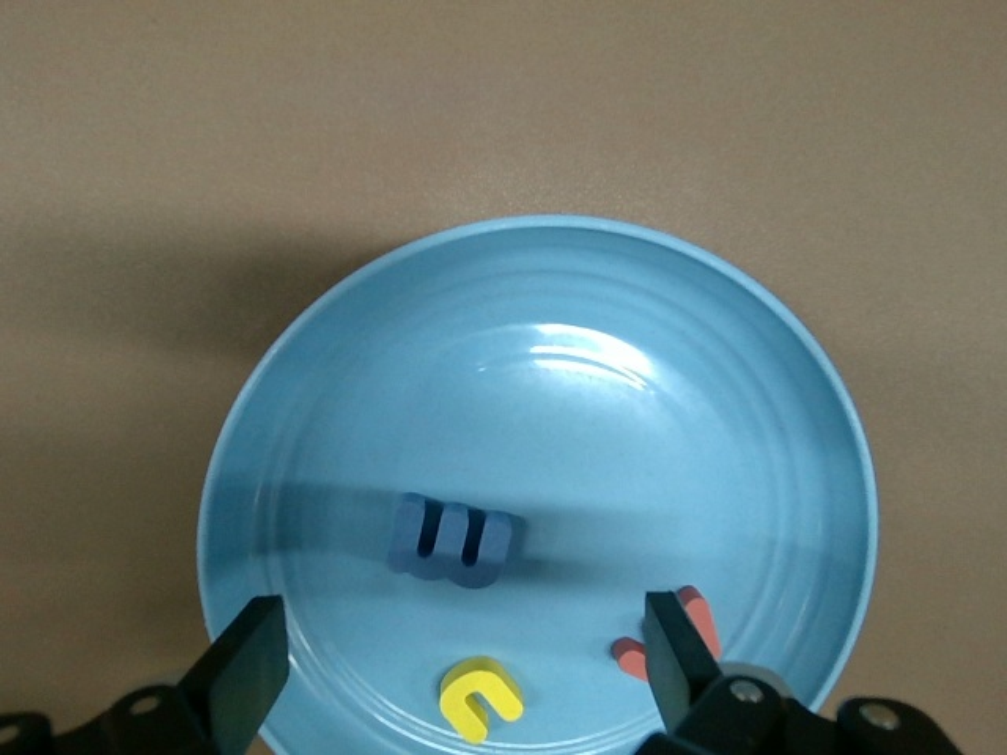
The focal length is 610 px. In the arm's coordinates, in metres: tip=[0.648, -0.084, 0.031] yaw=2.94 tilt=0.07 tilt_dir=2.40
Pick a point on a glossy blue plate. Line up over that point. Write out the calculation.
Glossy blue plate: pixel (582, 376)
Spot straight below the gripper: (466, 562)
Gap right in the picture ~ 0.038 m
Gap up in the picture ~ 0.056 m
Picture right, in the arm's axes = (cos(yaw), sin(yaw)) = (cos(2.94), sin(2.94)) = (-0.980, 0.200)
Picture up, in the arm's axes = (-sin(yaw), cos(yaw)) = (-0.200, -0.980)
Move = gap right * picture right + gap up * picture up = 0.038 * (-0.980, 0.200) + 0.056 * (-0.200, -0.980) = (-0.048, -0.047) m
Goal = tip + move = (0.648, -0.084) + (-0.048, -0.047) = (0.600, -0.131) m
Distance to move = sqrt((-0.048)**2 + (-0.047)**2) = 0.067 m
Lined up already (within 0.02 m)? 0.067 >= 0.02, so no
